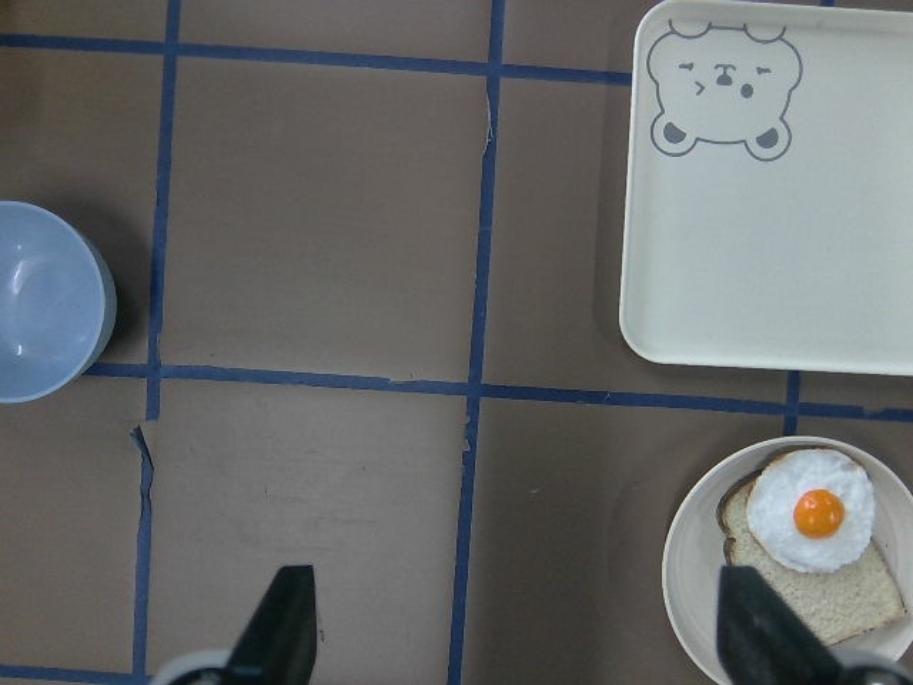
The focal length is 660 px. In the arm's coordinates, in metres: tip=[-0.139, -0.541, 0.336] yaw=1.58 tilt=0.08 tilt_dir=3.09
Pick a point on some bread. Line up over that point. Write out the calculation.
Bread: pixel (853, 600)
Going straight down, the gripper lands at: (475, 410)
Offset right in the picture ≈ 0.276 m
Offset up in the picture ≈ -0.140 m
Picture right, in the arm's axes = (cos(yaw), sin(yaw)) = (cos(1.58), sin(1.58)) = (-0.009, 1.000)
Picture up, in the arm's axes = (-sin(yaw), cos(yaw)) = (-1.000, -0.009)
Move = offset right × picture right + offset up × picture up = 0.276 × (-0.009, 1.000) + (-0.140) × (-1.000, -0.009) = (0.138, 0.277) m
New position = tip + move = (-0.139, -0.541) + (0.138, 0.277) = (-0.001, -0.264) m
Length of the move = √(0.138² + 0.277²) = 0.309 m
Already lined up (within 0.02 m)? 0.309 ≥ 0.02, so no
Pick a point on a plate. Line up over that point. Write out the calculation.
Plate: pixel (692, 555)
Going straight down, the gripper lands at: (475, 410)
Offset right in the picture ≈ 0.162 m
Offset up in the picture ≈ -0.110 m
Picture right, in the arm's axes = (cos(yaw), sin(yaw)) = (cos(1.58), sin(1.58)) = (-0.009, 1.000)
Picture up, in the arm's axes = (-sin(yaw), cos(yaw)) = (-1.000, -0.009)
Move = offset right × picture right + offset up × picture up = 0.162 × (-0.009, 1.000) + (-0.110) × (-1.000, -0.009) = (0.109, 0.163) m
New position = tip + move = (-0.139, -0.541) + (0.109, 0.163) = (-0.030, -0.378) m
Length of the move = √(0.109² + 0.163²) = 0.196 m
Already lined up (within 0.02 m)? 0.196 ≥ 0.02, so no
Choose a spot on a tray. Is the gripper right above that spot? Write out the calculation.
Tray: pixel (768, 253)
Going straight down, the gripper lands at: (475, 410)
Offset right in the picture ≈ 0.222 m
Offset up in the picture ≈ 0.117 m
Picture right, in the arm's axes = (cos(yaw), sin(yaw)) = (cos(1.58), sin(1.58)) = (-0.009, 1.000)
Picture up, in the arm's axes = (-sin(yaw), cos(yaw)) = (-1.000, -0.009)
Move = offset right × picture right + offset up × picture up = 0.222 × (-0.009, 1.000) + 0.117 × (-1.000, -0.009) = (-0.119, 0.221) m
New position = tip + move = (-0.139, -0.541) + (-0.119, 0.221) = (-0.258, -0.320) m
Length of the move = √((-0.119)² + 0.221²) = 0.251 m
Lined up (within 0.02 m)? 0.251 ≥ 0.02, so no
